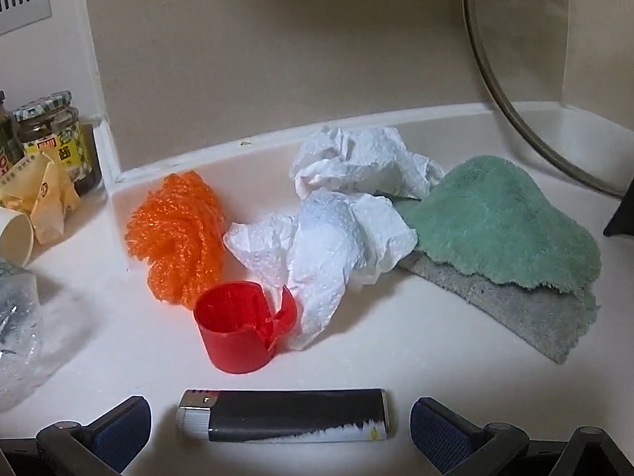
Give a pixel on the black lighter, and its distance along the optical axis in centimeters.
(287, 415), 15.2 cm
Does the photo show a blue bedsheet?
Nope
Give the pixel coordinates of a green cloth.
(500, 222)
